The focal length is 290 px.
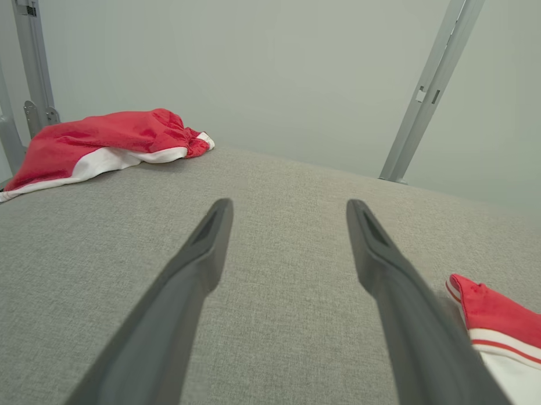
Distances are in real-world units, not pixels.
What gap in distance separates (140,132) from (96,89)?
1.577 ft

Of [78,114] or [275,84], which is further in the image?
[78,114]

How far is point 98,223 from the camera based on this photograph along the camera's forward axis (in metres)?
0.275

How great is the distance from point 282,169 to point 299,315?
25.5cm

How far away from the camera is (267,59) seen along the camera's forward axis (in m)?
0.636

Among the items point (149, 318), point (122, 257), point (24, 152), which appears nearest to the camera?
point (149, 318)

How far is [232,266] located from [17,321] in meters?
0.155

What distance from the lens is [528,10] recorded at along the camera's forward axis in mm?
535

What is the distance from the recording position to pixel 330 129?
707mm

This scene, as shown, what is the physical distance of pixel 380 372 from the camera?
0.679ft

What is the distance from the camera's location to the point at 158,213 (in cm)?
29.8

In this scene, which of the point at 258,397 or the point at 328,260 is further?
the point at 328,260

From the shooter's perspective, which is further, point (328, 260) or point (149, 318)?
point (328, 260)

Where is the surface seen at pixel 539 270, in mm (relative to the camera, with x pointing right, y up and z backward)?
(338, -86, -335)

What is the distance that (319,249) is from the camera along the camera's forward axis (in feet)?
0.979

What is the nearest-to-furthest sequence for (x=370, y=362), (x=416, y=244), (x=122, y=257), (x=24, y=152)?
1. (x=370, y=362)
2. (x=122, y=257)
3. (x=416, y=244)
4. (x=24, y=152)

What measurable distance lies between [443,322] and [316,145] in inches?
27.41

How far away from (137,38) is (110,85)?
140 millimetres

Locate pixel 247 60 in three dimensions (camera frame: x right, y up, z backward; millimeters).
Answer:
(-54, 329, -640)

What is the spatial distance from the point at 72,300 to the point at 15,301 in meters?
0.039

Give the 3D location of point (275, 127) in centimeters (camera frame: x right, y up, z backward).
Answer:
(1.3, 19.2, -71.9)

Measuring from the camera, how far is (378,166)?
74.6 cm

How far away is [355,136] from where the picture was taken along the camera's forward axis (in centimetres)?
71.1
